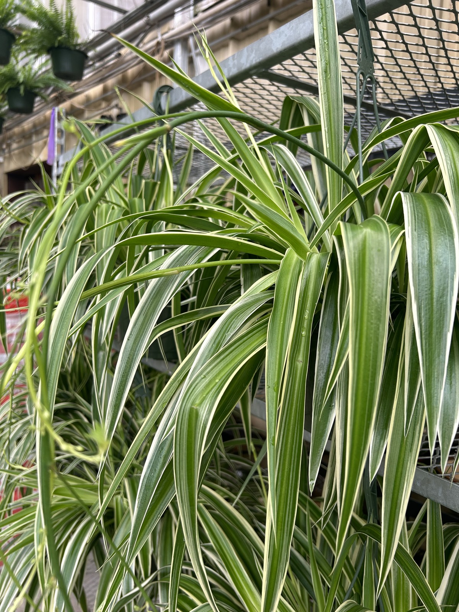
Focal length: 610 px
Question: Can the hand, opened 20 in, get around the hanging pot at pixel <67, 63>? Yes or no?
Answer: Yes

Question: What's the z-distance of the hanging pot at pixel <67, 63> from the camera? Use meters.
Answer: About 3.834 m

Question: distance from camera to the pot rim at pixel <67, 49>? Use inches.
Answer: About 151.0 in

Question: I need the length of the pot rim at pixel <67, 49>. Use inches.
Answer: About 9.4 in

